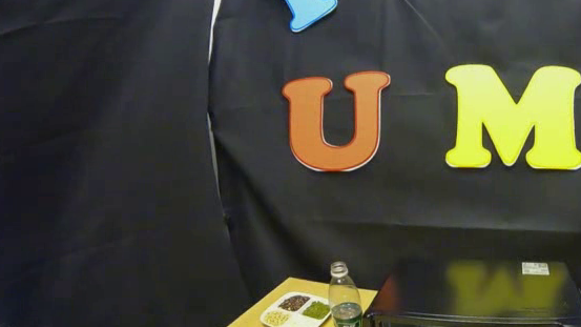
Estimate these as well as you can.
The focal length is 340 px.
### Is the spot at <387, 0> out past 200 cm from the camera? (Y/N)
N

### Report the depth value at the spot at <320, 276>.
About 93.1 cm

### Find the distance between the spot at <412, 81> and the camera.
About 77.4 cm

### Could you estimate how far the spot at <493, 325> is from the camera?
About 30.1 cm

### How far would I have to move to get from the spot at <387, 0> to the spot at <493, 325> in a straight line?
About 87.8 cm

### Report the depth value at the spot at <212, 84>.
About 102.7 cm

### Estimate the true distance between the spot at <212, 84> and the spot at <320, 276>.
About 73.6 cm

